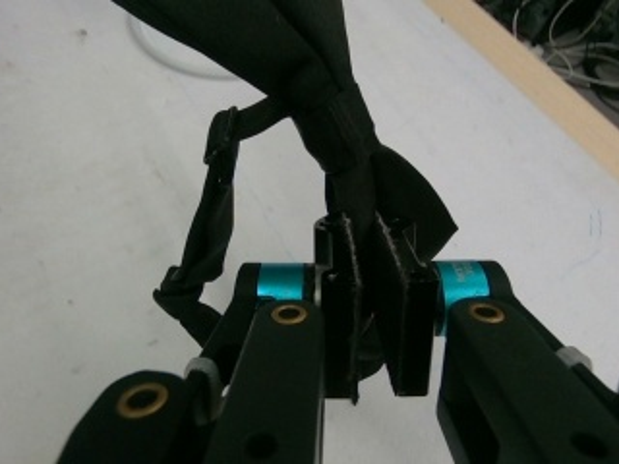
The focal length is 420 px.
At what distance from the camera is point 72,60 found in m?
0.274

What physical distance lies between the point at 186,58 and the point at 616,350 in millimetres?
304

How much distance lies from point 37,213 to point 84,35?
5.56 inches

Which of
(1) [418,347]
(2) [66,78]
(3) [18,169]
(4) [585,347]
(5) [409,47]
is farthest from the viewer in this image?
(5) [409,47]

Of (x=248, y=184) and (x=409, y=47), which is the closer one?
(x=248, y=184)

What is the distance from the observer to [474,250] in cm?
22.8

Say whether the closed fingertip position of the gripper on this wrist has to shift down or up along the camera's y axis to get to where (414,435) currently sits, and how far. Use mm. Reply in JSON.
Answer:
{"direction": "down", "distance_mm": 82}

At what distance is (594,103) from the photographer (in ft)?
4.158

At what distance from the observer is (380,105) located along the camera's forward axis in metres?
0.276

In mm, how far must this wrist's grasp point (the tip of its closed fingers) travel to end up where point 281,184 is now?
134

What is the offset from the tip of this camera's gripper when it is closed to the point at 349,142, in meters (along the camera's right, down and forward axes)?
(-0.002, -0.026, -0.020)

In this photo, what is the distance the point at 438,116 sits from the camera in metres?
0.275

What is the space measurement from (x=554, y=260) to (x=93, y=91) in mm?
290

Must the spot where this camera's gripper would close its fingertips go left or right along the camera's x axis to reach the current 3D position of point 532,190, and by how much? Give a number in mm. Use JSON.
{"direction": "right", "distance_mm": 124}

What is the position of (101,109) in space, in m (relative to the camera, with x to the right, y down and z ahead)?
(-0.126, -0.075, 0.256)

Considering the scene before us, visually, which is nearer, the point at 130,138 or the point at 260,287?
the point at 260,287

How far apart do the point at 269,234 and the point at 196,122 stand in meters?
0.089

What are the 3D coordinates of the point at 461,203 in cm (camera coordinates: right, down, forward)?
(8.8, -1.6, 24.2)

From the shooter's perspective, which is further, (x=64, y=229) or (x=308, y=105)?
(x=64, y=229)

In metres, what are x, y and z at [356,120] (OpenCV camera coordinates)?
(0.010, -0.024, 0.092)

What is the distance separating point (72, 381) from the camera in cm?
18.2

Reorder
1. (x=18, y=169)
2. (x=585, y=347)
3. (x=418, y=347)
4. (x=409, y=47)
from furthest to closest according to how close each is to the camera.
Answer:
(x=409, y=47)
(x=18, y=169)
(x=585, y=347)
(x=418, y=347)

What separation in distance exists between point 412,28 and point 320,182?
0.166 m

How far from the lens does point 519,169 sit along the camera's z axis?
25.8cm

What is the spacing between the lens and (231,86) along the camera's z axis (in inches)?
10.78

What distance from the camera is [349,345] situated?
0.084m

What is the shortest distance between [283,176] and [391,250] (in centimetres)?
16.3
